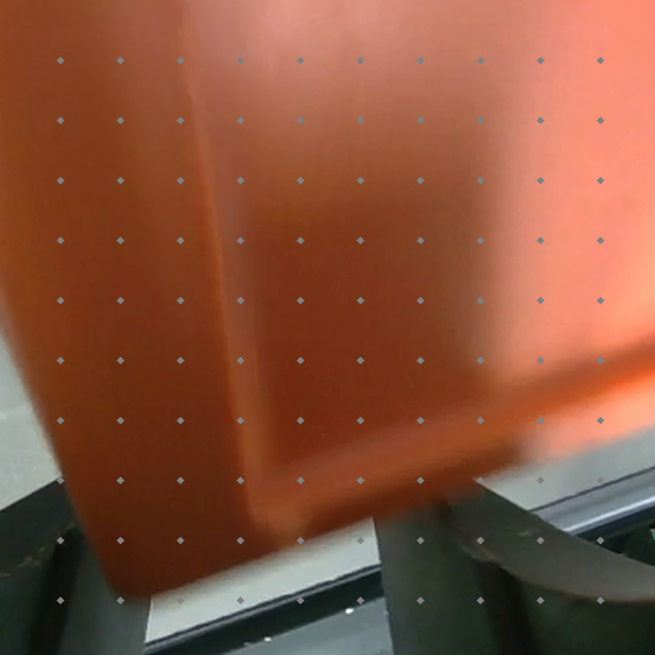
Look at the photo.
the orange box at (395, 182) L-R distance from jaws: 10 mm right.
